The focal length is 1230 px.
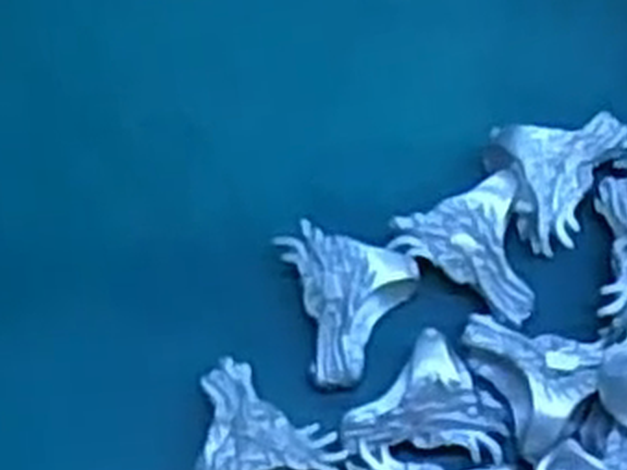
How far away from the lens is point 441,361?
0.281m

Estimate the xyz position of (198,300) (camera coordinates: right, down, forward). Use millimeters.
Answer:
(-29, 17, 311)

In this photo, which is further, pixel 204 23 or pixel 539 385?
pixel 204 23

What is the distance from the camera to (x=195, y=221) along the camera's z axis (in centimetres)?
31.7

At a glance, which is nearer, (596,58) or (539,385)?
(539,385)

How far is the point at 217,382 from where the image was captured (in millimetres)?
293

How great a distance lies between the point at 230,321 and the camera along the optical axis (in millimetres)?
308

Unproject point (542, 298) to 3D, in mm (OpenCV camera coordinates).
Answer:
(58, 16, 309)

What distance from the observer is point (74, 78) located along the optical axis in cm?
33.2

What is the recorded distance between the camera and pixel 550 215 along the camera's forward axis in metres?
0.300

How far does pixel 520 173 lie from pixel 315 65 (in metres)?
0.066

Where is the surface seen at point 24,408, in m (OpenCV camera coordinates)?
(-0.072, 0.043, 0.305)

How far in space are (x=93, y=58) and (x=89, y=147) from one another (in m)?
0.027

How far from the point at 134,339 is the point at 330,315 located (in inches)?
2.02

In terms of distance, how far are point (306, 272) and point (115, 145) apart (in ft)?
0.216

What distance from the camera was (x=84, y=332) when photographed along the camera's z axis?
0.310 metres

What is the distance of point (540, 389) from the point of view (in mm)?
280

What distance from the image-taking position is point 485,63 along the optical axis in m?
0.328

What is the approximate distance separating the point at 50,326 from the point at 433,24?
12.9 cm

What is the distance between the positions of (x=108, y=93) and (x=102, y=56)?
0.037 feet

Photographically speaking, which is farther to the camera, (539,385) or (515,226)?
(515,226)
